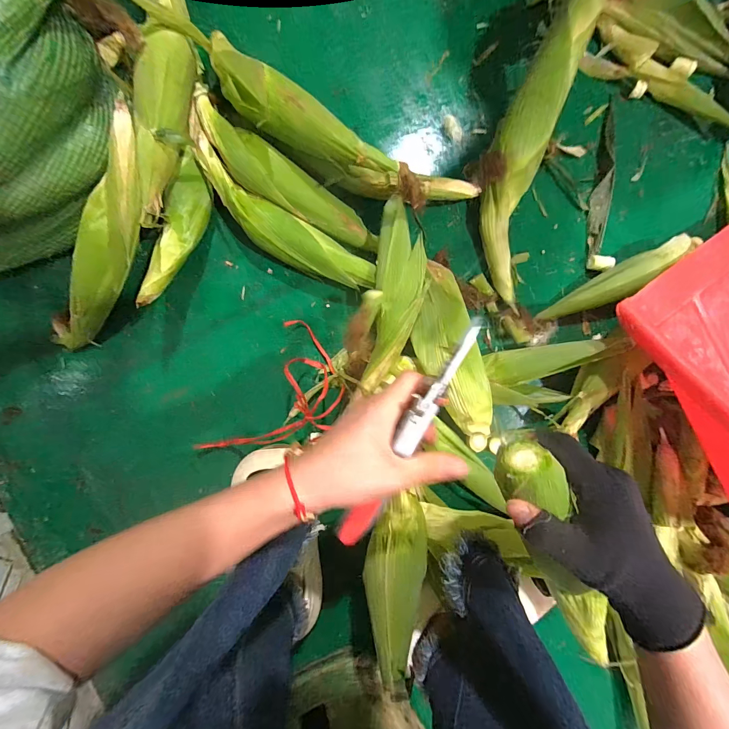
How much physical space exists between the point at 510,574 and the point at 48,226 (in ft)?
2.370

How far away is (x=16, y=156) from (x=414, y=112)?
51.0 centimetres

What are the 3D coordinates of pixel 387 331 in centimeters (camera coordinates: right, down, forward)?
(3.1, -4.4, 46.0)

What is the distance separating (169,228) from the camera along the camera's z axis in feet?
1.553

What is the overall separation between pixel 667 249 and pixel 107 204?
0.743 metres

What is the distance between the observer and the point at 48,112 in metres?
0.378

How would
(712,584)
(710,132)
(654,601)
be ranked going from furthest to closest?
(710,132) > (712,584) > (654,601)

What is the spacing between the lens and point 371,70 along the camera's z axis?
0.549 m

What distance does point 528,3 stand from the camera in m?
0.539

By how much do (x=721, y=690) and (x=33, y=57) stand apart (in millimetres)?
780

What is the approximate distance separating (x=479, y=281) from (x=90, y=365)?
60.4cm

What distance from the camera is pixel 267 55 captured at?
1.808ft

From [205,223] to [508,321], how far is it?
1.519 feet

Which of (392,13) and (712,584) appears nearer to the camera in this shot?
(712,584)

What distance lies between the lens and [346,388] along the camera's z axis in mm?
499

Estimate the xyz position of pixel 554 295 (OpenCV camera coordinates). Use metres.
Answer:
(0.288, -0.105, 0.529)

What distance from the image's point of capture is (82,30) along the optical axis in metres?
0.422

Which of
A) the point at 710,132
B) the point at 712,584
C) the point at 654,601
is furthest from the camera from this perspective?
the point at 710,132

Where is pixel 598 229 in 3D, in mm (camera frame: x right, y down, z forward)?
(354, -205, 526)

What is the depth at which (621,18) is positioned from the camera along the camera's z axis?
51.7cm

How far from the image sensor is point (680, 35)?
52.8 centimetres

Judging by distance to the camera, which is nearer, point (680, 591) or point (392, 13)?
point (680, 591)
